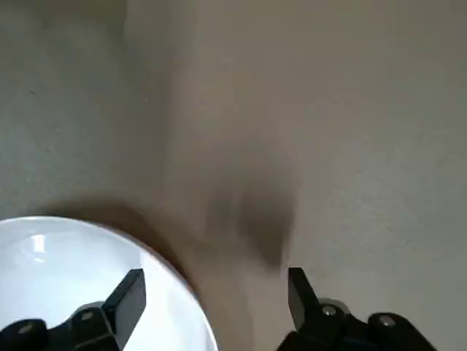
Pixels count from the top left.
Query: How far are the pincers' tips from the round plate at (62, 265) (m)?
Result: About 0.098 metres.
